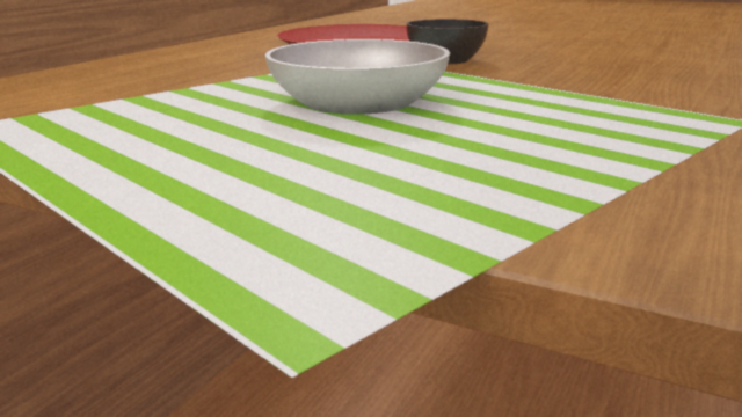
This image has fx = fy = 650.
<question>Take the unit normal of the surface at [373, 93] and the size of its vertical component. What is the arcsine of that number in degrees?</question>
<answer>35</answer>
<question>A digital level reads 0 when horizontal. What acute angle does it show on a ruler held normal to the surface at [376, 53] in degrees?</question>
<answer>23</answer>
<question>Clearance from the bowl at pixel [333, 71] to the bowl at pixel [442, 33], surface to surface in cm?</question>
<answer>9.3</answer>
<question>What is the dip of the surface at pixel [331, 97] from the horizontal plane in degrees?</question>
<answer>49</answer>
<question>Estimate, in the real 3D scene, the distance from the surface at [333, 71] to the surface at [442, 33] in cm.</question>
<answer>23.0</answer>
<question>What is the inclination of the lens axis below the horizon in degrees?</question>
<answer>22</answer>
